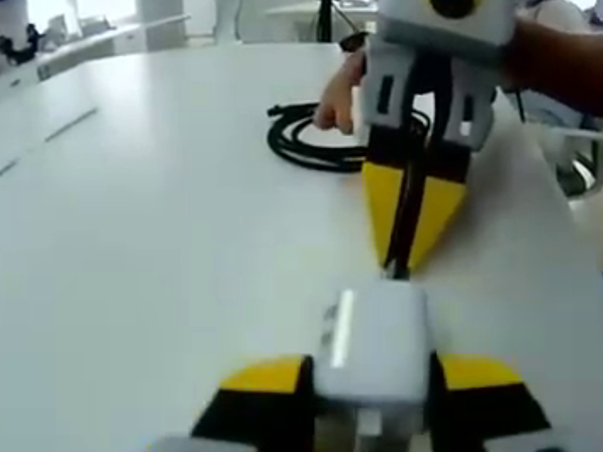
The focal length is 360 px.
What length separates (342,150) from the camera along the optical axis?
0.269m

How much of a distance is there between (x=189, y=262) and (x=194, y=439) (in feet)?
0.427

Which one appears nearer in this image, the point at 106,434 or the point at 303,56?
the point at 106,434

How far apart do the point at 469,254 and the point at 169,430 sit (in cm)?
17.0

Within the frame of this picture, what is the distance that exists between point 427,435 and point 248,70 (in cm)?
57.2

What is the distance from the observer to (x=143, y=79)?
0.598m

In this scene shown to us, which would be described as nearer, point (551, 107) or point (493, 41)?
point (493, 41)

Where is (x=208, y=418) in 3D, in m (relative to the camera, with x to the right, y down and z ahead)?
(-0.026, 0.050, 0.082)

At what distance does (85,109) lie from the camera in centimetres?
47.9

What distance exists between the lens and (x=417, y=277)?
171mm

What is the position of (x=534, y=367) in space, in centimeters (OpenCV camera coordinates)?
(9.4, 6.3, 11.9)

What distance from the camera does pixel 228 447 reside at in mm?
70

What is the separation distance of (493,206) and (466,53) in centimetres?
10.1

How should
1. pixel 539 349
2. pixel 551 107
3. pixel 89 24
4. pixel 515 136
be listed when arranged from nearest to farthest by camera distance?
pixel 539 349 < pixel 515 136 < pixel 551 107 < pixel 89 24

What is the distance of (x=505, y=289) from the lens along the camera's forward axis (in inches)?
6.15

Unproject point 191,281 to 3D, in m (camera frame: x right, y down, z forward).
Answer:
(-0.059, 0.029, 0.183)

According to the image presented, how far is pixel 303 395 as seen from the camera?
0.314ft

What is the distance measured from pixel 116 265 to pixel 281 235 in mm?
103

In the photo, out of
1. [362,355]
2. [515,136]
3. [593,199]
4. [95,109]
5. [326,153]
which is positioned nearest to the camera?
[362,355]

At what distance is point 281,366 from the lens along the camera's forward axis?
0.106 metres

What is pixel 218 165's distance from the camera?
0.927ft

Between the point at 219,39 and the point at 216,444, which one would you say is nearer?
the point at 216,444

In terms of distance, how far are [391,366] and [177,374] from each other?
91 millimetres
